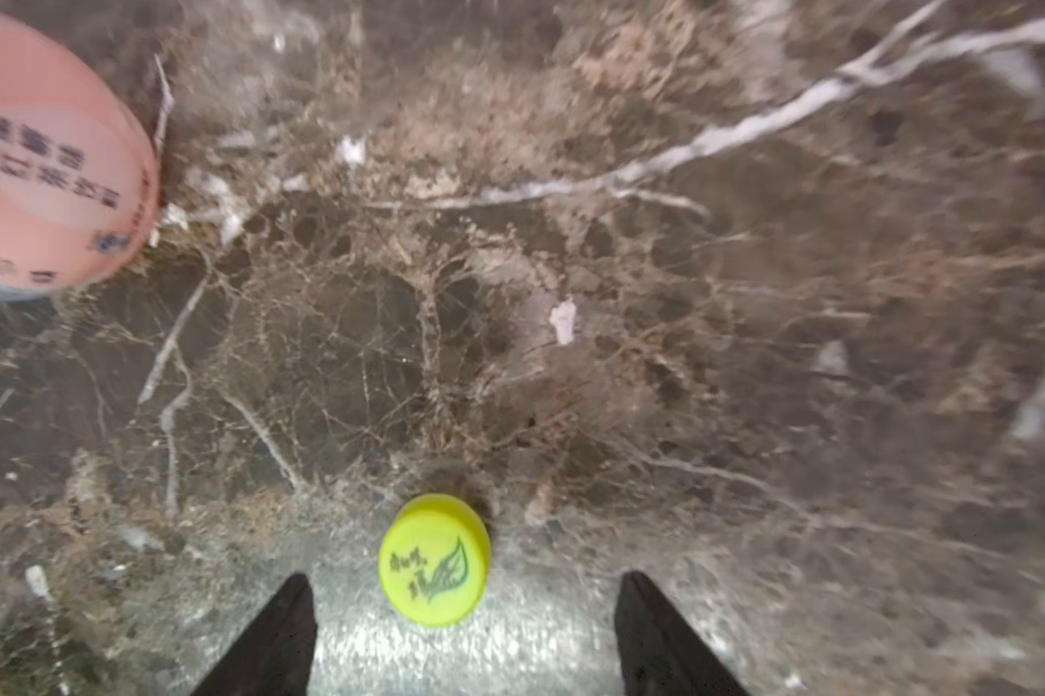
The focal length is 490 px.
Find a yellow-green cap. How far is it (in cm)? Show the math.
Position in the image: (436, 549)
Edge pixels: (385, 535), (485, 585)
Size in pixels = sqrt((485 - 385)^2 + (585 - 535)^2) = 112 px
Real size ≈ 2.9 cm
Depth = focal length * real size / size in pixels = 490 * 2.9 / 112 = 12.7 cm
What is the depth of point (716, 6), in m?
0.129
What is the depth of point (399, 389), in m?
0.144
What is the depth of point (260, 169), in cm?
15.0
